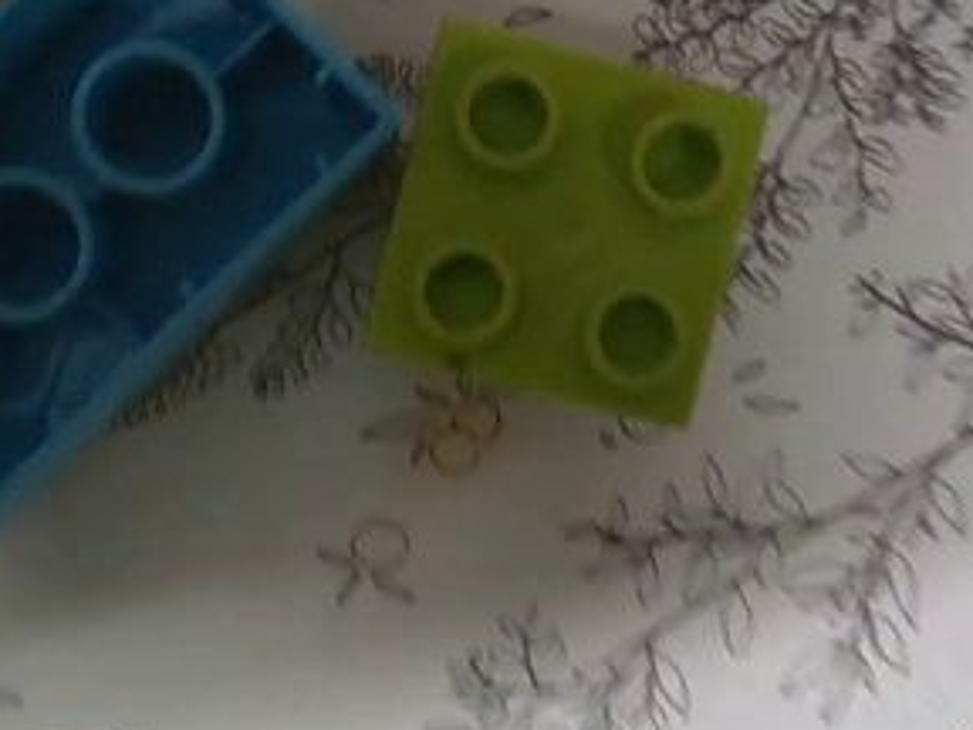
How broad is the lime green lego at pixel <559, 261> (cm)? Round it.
3 centimetres

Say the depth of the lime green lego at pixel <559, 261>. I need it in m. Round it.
0.12 metres

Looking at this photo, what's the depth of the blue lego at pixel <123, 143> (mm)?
117 millimetres

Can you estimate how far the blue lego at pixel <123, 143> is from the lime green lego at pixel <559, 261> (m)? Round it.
0.04 metres

